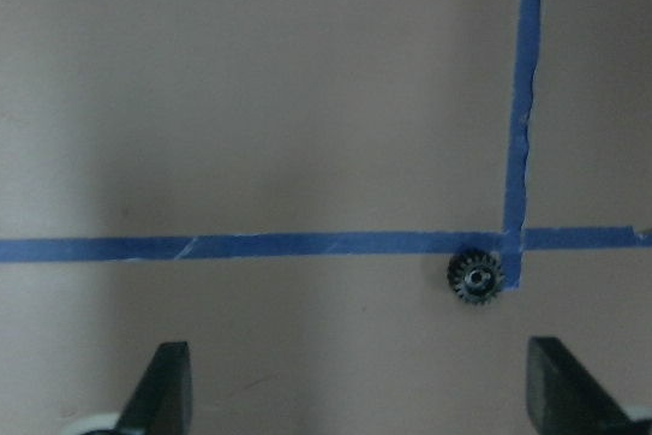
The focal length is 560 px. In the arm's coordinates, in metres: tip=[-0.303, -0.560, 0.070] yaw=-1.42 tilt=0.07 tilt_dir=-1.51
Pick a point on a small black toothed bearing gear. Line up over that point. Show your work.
Small black toothed bearing gear: pixel (474, 272)
Spot straight below the gripper: (329, 263)
Error right in the image ≈ 0.061 m
Error up in the image ≈ -0.004 m
Image right, in the arm's axes = (cos(yaw), sin(yaw)) = (cos(-1.42), sin(-1.42)) = (0.150, -0.989)
Image up, in the arm's axes = (-sin(yaw), cos(yaw)) = (0.989, 0.150)
Move = error right · image right + error up · image up = 0.061 · (0.150, -0.989) + (-0.004) · (0.989, 0.150) = (0.005, -0.061) m
Target = tip + move = (-0.303, -0.560) + (0.005, -0.061) = (-0.298, -0.621) m
Distance to move = √(0.005² + (-0.061)²) = 0.061 m
Lined up before moving (within 0.02 m)? 0.061 ≥ 0.02, so no
